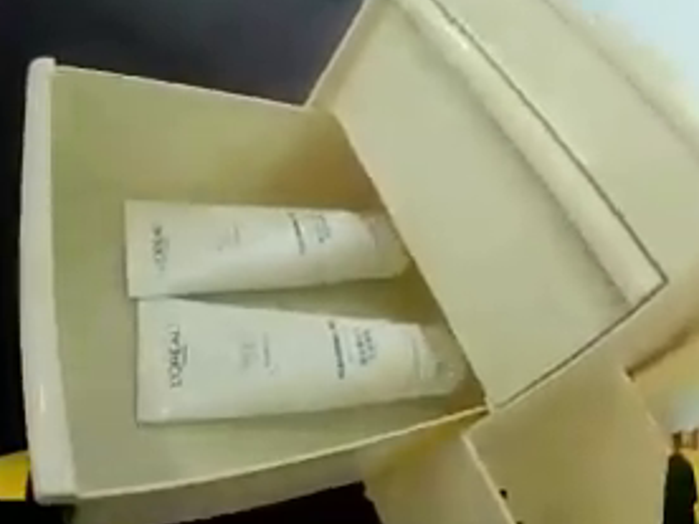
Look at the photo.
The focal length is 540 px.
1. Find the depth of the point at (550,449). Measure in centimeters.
Roughly 18.5 centimetres.
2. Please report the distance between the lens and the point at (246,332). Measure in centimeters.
Roughly 16.5 centimetres.
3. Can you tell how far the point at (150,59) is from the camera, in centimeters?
Roughly 26.3 centimetres.
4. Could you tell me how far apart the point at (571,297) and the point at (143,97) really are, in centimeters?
Roughly 14.1 centimetres.
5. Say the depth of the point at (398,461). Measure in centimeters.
Roughly 15.6 centimetres.
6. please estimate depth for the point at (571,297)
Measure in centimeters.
Roughly 11.4 centimetres.
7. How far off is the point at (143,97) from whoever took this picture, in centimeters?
Roughly 16.1 centimetres.
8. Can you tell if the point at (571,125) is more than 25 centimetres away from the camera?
No.
